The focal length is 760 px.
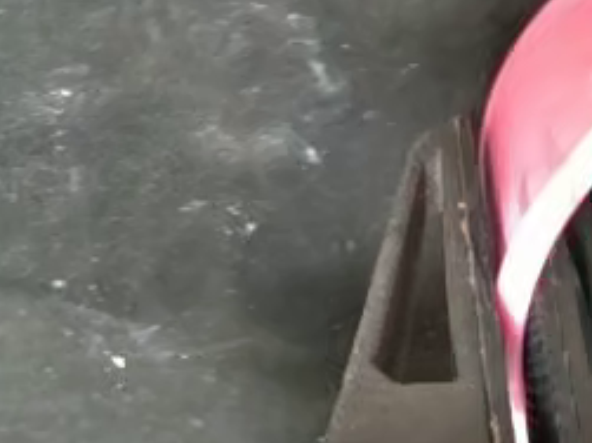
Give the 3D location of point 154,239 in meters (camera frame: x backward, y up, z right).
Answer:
(-0.142, -0.003, -0.024)

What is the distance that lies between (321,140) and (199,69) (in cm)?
2.3

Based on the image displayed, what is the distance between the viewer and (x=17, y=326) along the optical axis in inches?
5.98

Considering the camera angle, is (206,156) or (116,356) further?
(116,356)

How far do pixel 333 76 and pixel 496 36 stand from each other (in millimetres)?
28

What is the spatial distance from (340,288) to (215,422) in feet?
0.132

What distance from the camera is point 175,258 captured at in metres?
0.143

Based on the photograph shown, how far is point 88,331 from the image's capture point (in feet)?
0.497

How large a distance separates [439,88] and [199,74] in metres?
0.040

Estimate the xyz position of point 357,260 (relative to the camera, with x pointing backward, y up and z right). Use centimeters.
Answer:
(-14.2, -0.7, 1.2)

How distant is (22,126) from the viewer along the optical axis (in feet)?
0.437

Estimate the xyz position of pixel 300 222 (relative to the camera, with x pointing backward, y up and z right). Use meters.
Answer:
(-0.139, 0.000, 0.001)

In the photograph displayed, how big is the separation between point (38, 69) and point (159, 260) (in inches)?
1.52

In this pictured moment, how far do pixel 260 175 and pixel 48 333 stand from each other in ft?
0.169

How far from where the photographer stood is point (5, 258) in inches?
5.71

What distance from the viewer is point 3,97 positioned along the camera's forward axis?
13.2 centimetres

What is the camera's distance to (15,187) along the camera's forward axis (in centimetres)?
13.8

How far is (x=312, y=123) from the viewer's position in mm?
130

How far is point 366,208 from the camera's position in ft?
0.449
